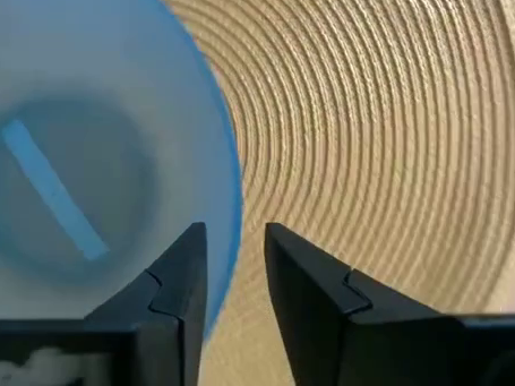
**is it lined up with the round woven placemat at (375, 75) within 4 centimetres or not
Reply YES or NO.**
NO

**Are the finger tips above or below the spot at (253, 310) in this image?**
above

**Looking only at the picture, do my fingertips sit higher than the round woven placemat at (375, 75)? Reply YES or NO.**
NO

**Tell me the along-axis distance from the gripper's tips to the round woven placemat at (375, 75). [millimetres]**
approximately 79 millimetres

